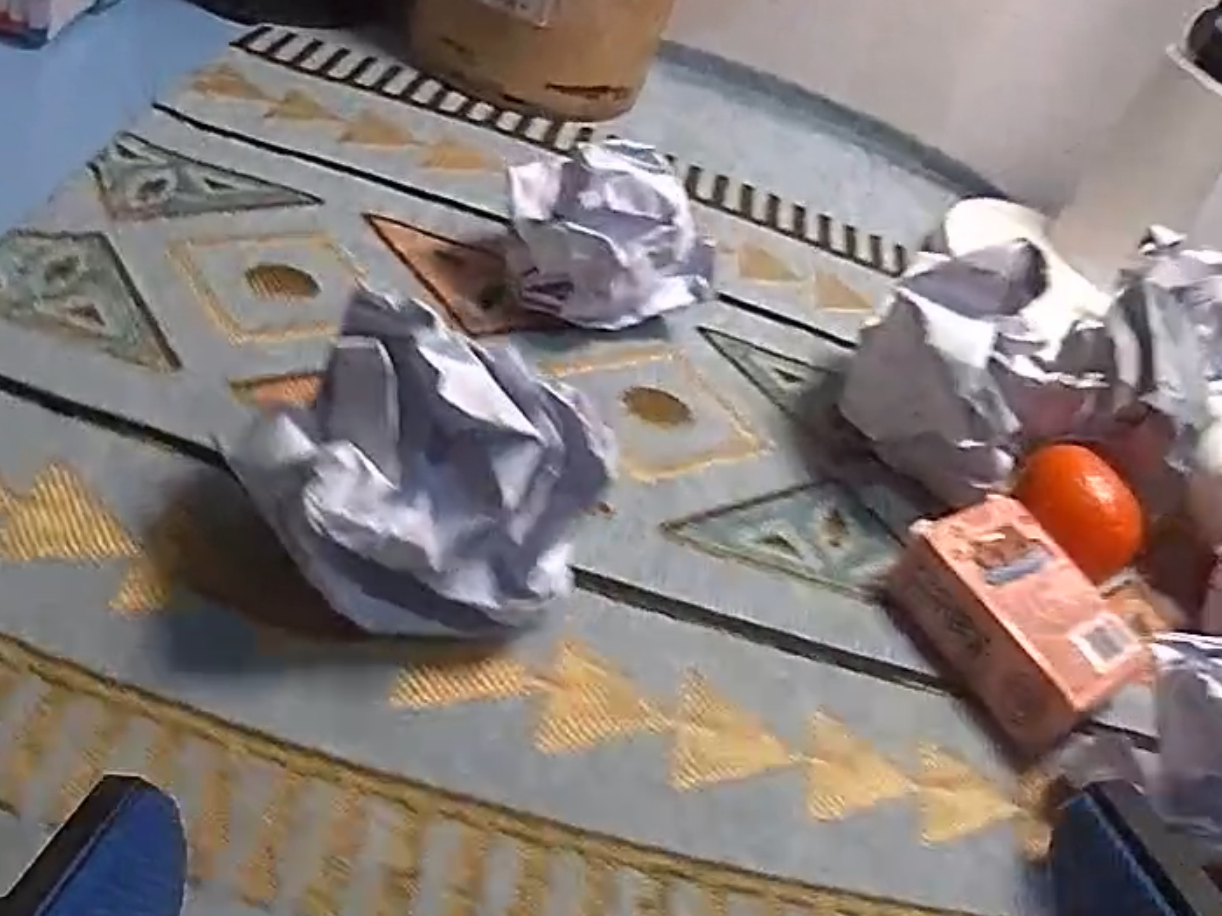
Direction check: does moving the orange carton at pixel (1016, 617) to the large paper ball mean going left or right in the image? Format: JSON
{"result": "left"}
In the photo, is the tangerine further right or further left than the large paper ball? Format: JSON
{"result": "right"}
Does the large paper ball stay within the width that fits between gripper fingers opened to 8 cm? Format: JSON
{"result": true}
